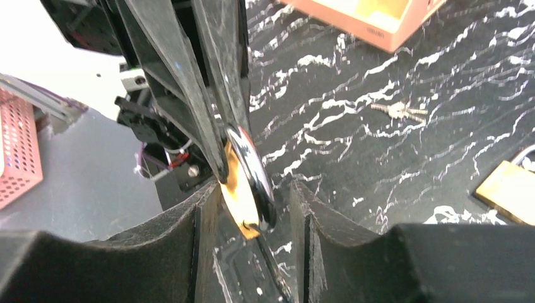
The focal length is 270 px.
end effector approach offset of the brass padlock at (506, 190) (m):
0.07
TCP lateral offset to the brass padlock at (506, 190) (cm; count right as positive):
+27
